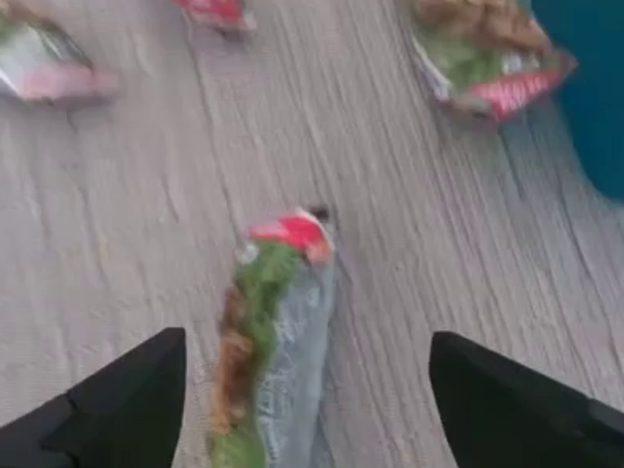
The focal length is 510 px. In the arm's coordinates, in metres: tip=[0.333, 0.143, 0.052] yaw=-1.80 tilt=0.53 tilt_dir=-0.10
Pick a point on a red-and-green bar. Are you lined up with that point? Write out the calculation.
Red-and-green bar: pixel (268, 362)
Going straight down, the gripper lands at: (312, 352)
Gap right in the image ≈ -0.013 m
Gap up in the image ≈ -0.002 m
Image right, in the arm's axes = (cos(yaw), sin(yaw)) = (cos(-1.80), sin(-1.80)) = (-0.227, -0.974)
Image up, in the arm's axes = (-sin(yaw), cos(yaw)) = (0.974, -0.227)
Move = gap right × image right + gap up × image up = -0.013 × (-0.227, -0.974) + (-0.002) × (0.974, -0.227) = (0.001, 0.013) m
Goal = tip + move = (0.333, 0.143) + (0.001, 0.013) = (0.334, 0.156) m
Distance to move = √(0.001² + 0.013²) = 0.013 m
Lined up (within 0.02 m)? 0.013 < 0.02, so yes
